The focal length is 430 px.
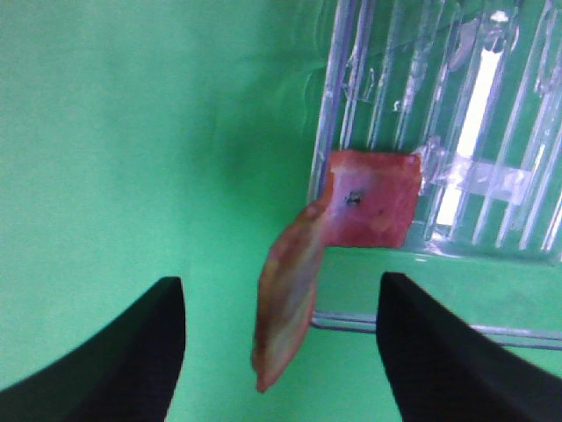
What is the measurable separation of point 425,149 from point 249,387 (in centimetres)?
14.6

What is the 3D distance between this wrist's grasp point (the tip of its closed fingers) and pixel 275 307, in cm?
1.9

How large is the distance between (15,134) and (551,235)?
9.12 inches

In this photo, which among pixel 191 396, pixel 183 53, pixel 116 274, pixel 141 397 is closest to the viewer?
pixel 141 397

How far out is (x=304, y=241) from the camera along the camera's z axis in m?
0.107

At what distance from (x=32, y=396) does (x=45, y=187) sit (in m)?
0.135

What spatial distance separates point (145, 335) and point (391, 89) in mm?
129

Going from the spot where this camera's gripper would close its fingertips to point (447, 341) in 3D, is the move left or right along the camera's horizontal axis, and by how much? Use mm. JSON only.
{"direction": "right", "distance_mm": 32}

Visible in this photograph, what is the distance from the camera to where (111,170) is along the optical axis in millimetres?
181

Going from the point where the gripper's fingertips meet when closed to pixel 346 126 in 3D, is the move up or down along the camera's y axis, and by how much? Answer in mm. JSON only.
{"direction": "up", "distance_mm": 58}

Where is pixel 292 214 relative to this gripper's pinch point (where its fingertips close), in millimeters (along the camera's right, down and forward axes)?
(6, -22, 69)

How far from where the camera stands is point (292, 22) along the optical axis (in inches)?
6.42

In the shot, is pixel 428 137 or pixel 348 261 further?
pixel 348 261

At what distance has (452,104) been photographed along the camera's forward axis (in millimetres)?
174

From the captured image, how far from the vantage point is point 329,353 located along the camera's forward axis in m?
0.217

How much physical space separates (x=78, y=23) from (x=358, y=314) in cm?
17.2

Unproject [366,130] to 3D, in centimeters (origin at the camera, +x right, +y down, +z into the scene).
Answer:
(3.5, -2.5, 17.7)

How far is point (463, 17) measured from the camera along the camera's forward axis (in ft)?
0.537

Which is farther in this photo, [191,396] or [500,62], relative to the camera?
[191,396]

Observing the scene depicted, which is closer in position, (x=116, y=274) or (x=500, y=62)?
(x=500, y=62)

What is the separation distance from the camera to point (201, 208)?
0.616ft

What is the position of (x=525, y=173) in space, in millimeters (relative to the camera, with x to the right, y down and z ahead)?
(104, -8, 185)

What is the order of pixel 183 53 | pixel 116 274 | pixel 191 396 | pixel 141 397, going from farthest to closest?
pixel 191 396, pixel 116 274, pixel 183 53, pixel 141 397

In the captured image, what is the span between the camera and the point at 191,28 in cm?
16.3

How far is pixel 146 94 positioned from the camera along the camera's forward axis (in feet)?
0.559

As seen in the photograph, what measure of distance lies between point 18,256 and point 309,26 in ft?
0.517

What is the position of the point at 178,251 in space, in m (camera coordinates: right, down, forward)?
(-0.045, 0.026, 0.195)
